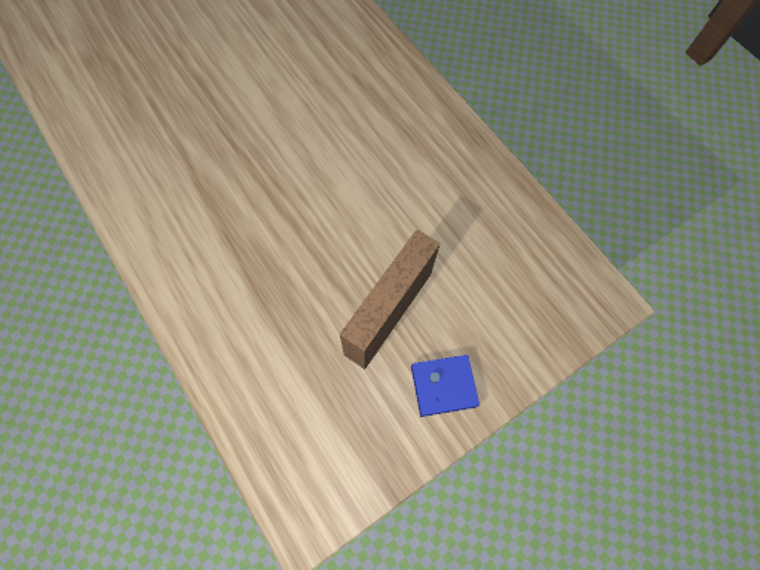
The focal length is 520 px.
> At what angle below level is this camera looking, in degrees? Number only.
69
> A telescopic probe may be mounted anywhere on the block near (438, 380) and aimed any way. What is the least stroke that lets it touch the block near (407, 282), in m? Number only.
0.044
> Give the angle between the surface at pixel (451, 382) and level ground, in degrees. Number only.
0
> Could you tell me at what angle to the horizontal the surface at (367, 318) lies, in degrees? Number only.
0
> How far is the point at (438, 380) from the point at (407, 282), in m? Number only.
0.128
